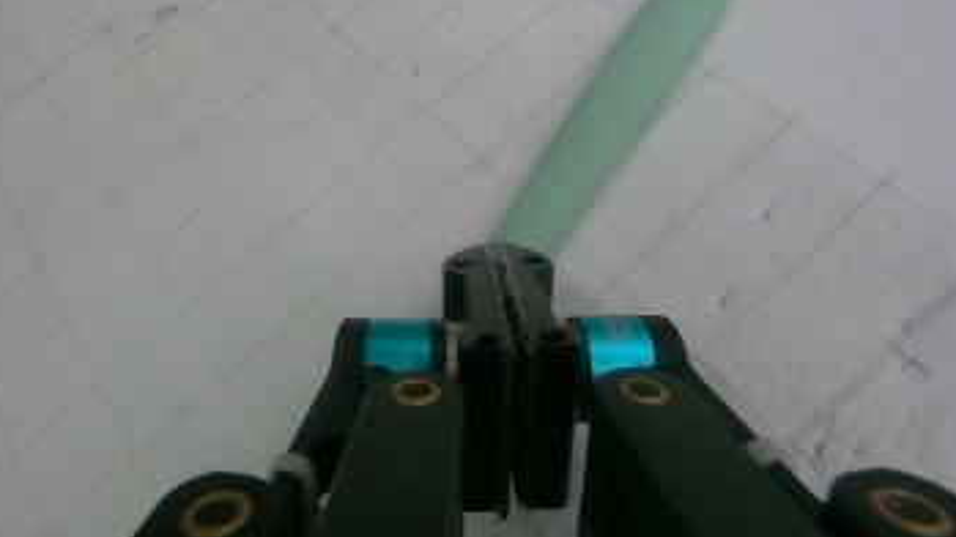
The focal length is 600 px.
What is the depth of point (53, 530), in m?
0.12
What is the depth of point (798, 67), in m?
0.12
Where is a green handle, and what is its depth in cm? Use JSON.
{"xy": [601, 124], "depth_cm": 11.9}
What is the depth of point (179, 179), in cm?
14.6
